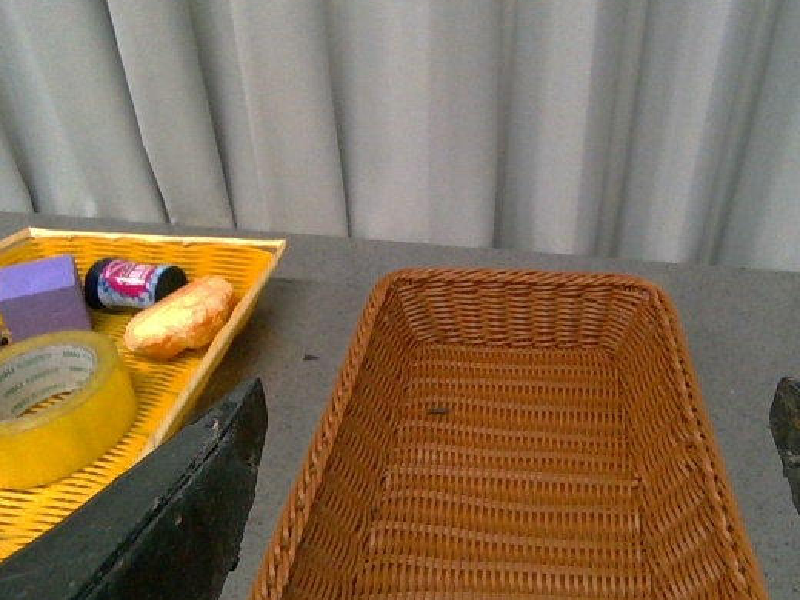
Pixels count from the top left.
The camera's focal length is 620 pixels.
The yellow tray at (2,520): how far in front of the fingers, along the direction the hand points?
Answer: 17.5 centimeters
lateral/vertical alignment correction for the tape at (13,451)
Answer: left: 29.6 centimeters, then down: 23.7 centimeters
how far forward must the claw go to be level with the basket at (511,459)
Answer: 21.9 centimeters
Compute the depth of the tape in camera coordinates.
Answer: 39.3 centimeters
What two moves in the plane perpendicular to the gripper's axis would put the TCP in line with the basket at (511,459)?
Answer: right: 2.9 centimeters, then down: 26.3 centimeters
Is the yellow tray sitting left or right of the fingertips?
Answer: left
